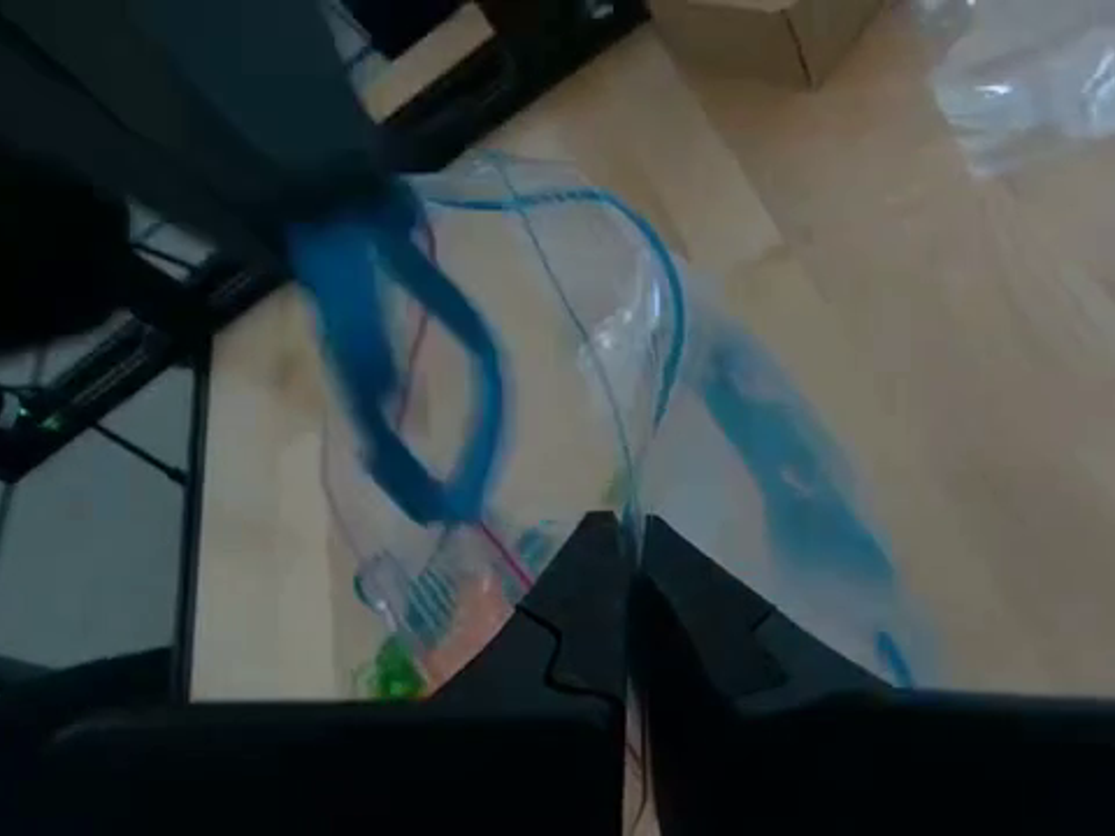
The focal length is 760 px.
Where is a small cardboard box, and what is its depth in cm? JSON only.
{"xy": [763, 38], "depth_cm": 38.0}
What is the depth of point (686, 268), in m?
0.385
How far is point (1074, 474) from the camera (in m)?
0.254
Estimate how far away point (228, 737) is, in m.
0.036
